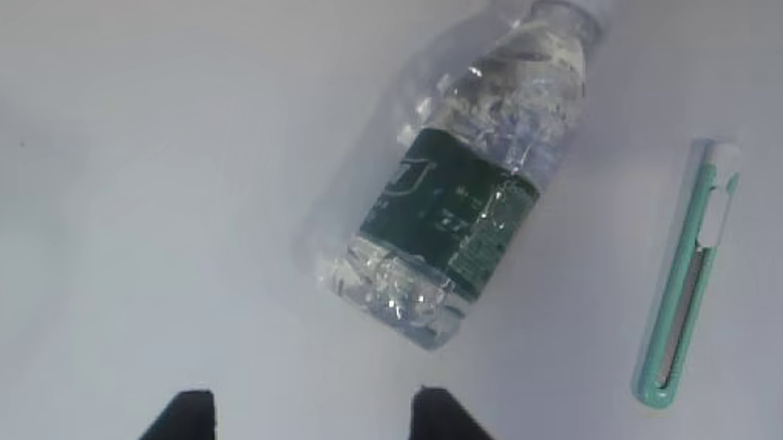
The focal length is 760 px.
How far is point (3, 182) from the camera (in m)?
0.375
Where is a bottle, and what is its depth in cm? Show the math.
Pixel: (423, 255)
Edges: (434, 111), (546, 186)
Size in pixels = √((546 - 434)² + (186 - 111)²) = 135 px
Real size ≈ 5.8 cm
Depth = focal length · real size / size in pixels = 760 · 5.8 / 135 = 32.7 cm
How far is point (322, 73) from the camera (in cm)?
37.4
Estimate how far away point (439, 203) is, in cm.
31.2
